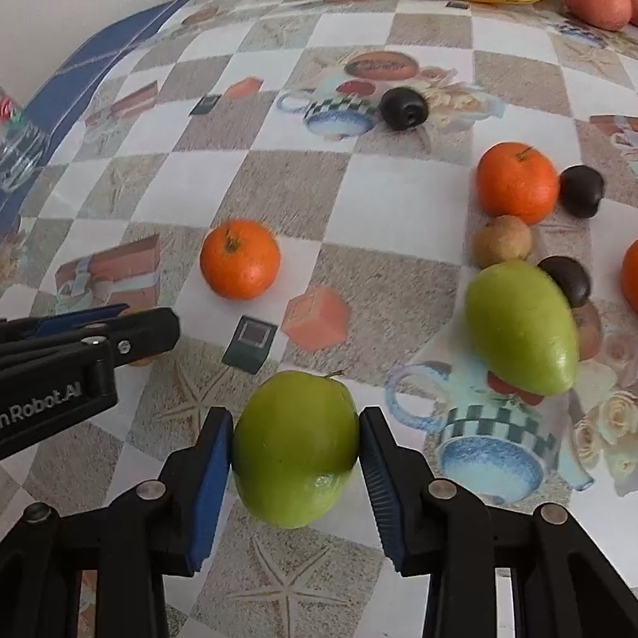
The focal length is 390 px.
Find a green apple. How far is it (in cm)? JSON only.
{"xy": [298, 427], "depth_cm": 9.7}
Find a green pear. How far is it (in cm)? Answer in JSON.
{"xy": [521, 327], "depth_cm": 11.0}
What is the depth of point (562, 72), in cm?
17.6
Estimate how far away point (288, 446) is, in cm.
9.6
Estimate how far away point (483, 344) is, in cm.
12.3
